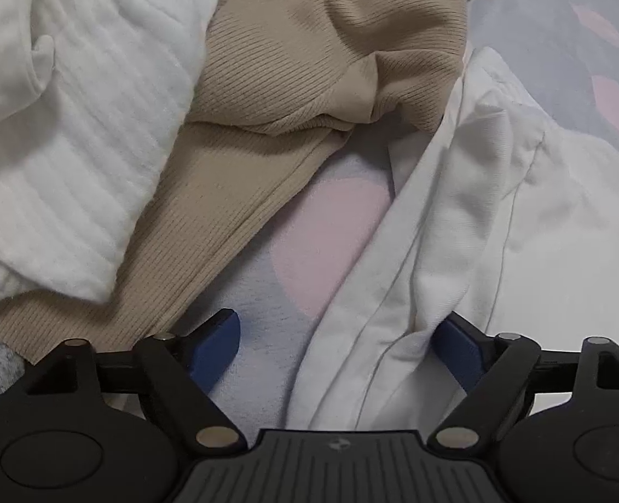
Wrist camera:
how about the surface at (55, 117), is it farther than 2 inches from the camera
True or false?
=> true
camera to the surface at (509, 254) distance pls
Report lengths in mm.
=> Estimated at 161 millimeters.
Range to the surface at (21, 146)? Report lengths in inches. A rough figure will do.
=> Roughly 3 inches.
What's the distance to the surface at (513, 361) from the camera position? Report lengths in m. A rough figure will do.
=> The depth is 0.09 meters.
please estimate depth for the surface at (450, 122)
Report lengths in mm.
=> Roughly 149 millimeters.
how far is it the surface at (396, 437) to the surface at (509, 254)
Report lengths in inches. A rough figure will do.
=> roughly 5 inches
